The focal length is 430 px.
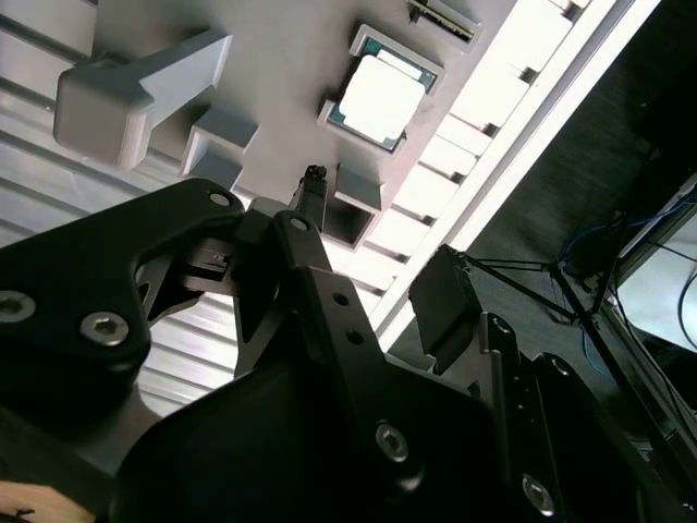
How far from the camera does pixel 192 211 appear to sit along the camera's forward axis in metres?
0.097

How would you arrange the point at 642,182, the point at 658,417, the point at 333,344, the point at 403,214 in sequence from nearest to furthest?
the point at 333,344
the point at 403,214
the point at 658,417
the point at 642,182

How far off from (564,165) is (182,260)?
1.279 metres

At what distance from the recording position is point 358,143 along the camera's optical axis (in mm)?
283

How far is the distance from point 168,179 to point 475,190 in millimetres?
229

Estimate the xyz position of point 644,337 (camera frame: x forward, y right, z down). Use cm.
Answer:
(141.1, 98.2, 25.7)

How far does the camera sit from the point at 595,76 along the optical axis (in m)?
0.272

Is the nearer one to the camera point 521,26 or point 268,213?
point 268,213

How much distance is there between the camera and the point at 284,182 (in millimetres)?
315

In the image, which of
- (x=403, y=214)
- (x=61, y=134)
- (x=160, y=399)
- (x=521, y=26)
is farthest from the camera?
(x=160, y=399)

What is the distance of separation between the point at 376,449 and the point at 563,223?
138.5 centimetres

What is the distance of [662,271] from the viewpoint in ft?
3.918

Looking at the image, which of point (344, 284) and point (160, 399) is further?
point (160, 399)

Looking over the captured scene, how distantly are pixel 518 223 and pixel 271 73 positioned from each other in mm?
1162

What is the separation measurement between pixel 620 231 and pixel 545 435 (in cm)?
117.3

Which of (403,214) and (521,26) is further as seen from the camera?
(403,214)

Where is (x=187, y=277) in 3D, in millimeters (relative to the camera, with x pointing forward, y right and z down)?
(104, -38, 4)

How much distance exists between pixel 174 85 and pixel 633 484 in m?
0.220

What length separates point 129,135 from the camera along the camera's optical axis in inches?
6.04

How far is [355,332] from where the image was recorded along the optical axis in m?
0.082

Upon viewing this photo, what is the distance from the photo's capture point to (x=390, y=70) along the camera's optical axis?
0.254m

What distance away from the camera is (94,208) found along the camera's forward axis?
1.108ft

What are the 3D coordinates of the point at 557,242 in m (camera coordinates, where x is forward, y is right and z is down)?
(1.318, 0.644, -0.052)
